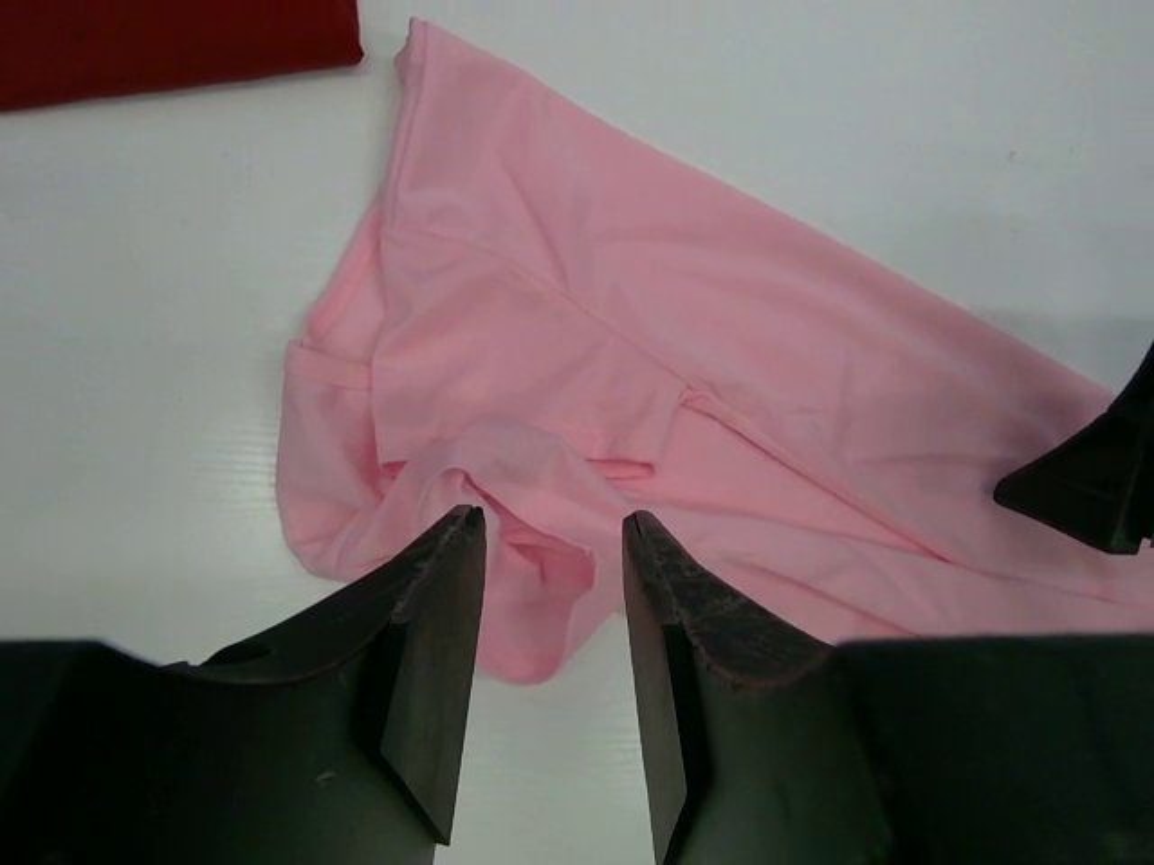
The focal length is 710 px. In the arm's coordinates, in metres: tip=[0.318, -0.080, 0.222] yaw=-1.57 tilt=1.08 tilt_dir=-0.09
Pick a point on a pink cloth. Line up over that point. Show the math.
Pink cloth: pixel (567, 334)
Where the gripper would land: (500, 548)
Gap right in the picture ≈ 0.032 m
Gap up in the picture ≈ 0.108 m
Picture right, in the arm's axes = (cos(yaw), sin(yaw)) = (cos(-1.57), sin(-1.57)) = (0.001, -1.000)
Picture up, in the arm's axes = (-sin(yaw), cos(yaw)) = (1.000, 0.001)
Move = gap right * picture right + gap up * picture up = 0.032 * (0.001, -1.000) + 0.108 * (1.000, 0.001) = (0.108, -0.032) m
New position = tip + move = (0.318, -0.080) + (0.108, -0.032) = (0.426, -0.112) m
Distance to move = sqrt(0.108^2 + (-0.032)^2) = 0.113 m
Lined up before moving (within 0.02 m)? 0.113 >= 0.02, so no
